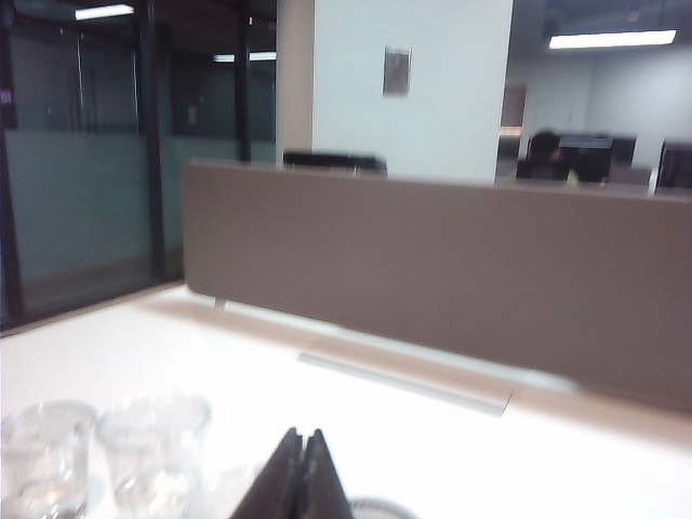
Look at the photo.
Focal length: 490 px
camera to the surface at [31, 50] distance pls 8.9 ft
Which one is less deep in the scene, the surface at [197, 498] or the surface at [657, 80]? the surface at [197, 498]
From where this photo was taken, how far away is the surface at [67, 18]? 9.3 ft
Ranking the surface at [251, 85] and the surface at [484, 165] by distance from the camera, which comes out farther? the surface at [251, 85]
